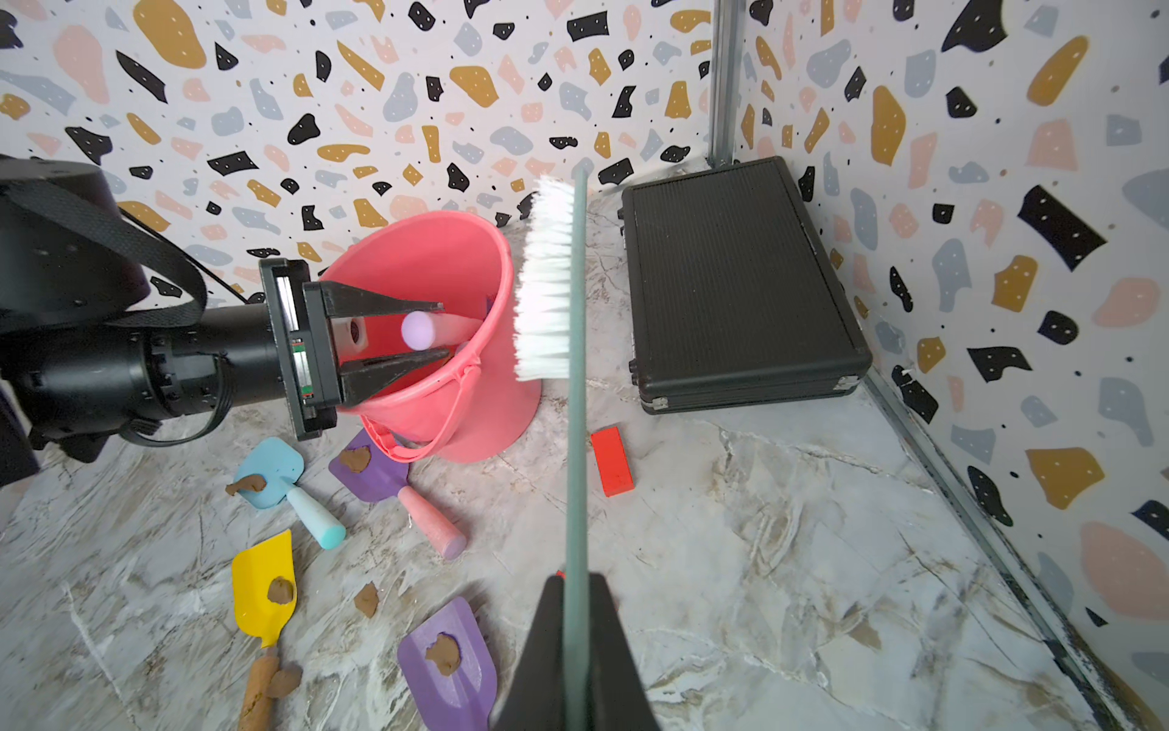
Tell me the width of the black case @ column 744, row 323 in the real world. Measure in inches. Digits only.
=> 7.9
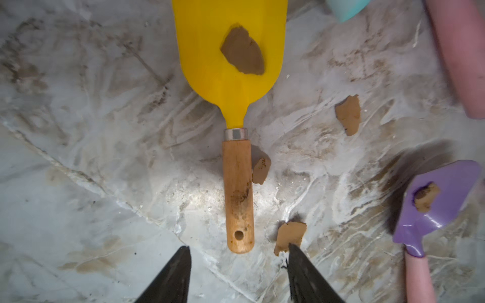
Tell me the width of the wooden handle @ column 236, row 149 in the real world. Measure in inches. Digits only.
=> 0.8
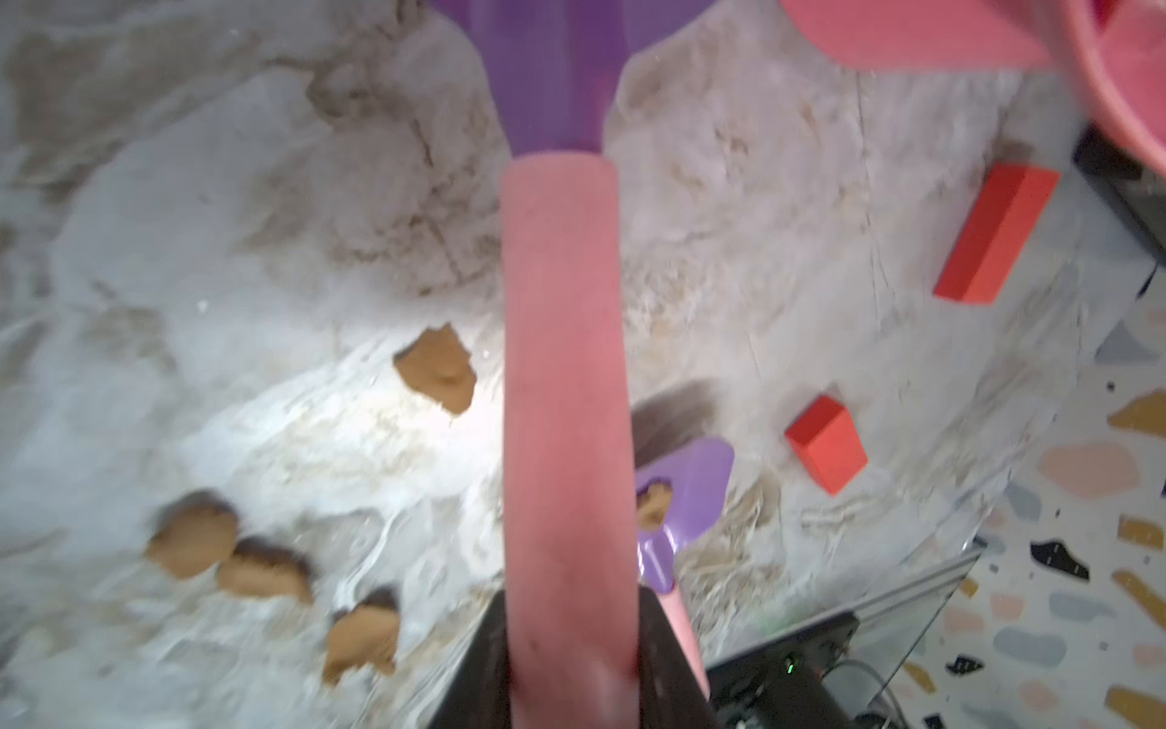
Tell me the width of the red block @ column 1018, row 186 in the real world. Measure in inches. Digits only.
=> 1.2
